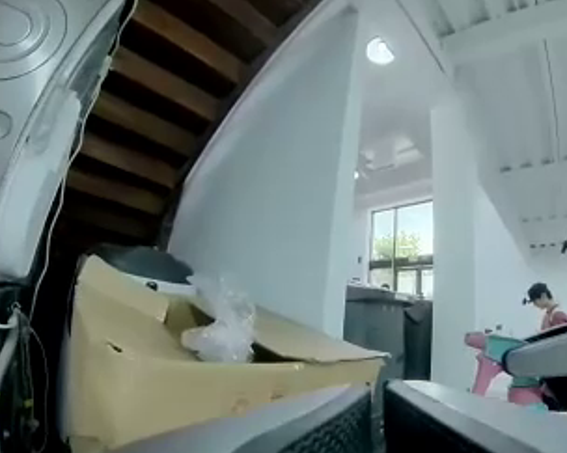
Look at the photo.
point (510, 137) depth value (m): 2.07
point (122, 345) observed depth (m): 0.35
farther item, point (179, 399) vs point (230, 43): point (230, 43)
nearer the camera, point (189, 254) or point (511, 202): point (189, 254)
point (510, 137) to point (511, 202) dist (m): 1.59
